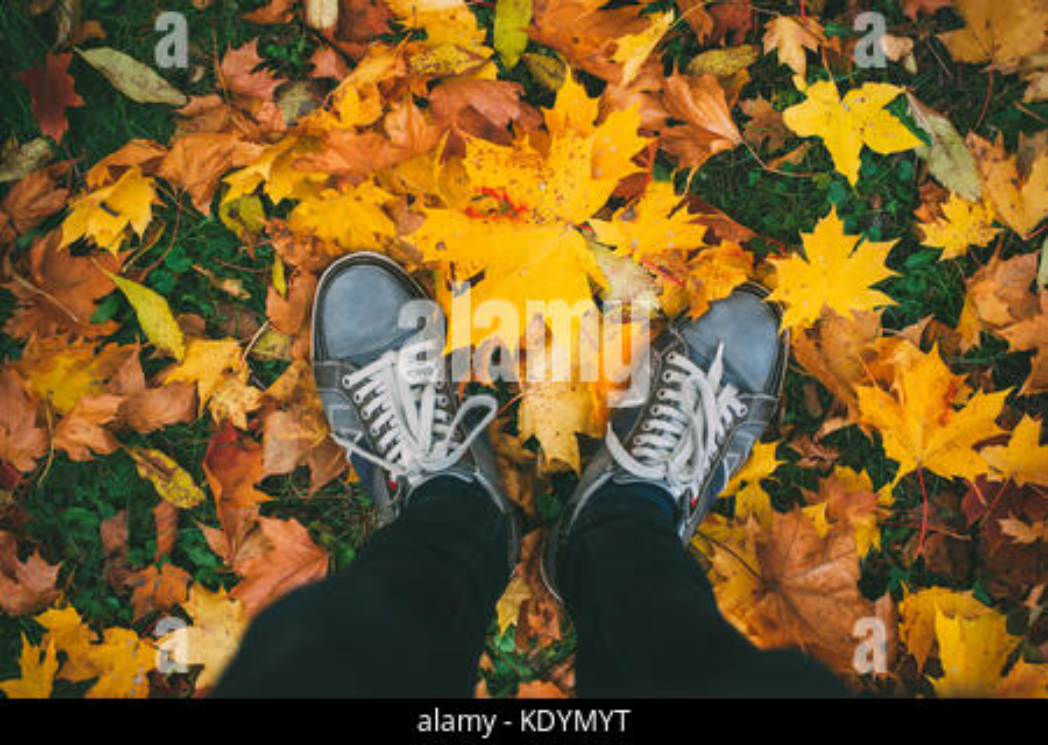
Query: ok so the sneaker at (690, 413) or the yellow maple leaf at (532, 213), which is the big one
Result: The sneaker.
Query: Is the sneaker at (690, 413) small enough across to fit a 30 centimeters opening? Return a boolean.
Result: True
Query: The shoe toe cap at (362, 313) width? A rough figure will do.
Result: ~9 centimeters.
